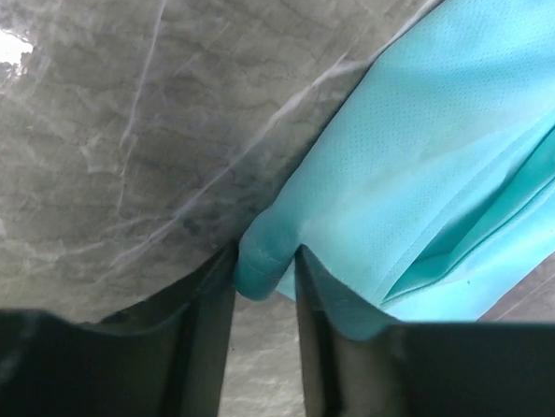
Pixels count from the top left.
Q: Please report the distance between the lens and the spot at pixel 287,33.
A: About 0.111 metres from the camera.
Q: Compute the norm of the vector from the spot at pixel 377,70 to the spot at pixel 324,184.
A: Estimated: 0.044 metres.
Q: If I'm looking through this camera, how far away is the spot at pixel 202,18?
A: 0.100 metres, roughly.
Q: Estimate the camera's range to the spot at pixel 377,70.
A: 0.127 metres, roughly.
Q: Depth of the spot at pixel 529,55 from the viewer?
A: I'd say 0.133 metres.
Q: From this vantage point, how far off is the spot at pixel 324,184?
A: 0.135 metres, roughly.
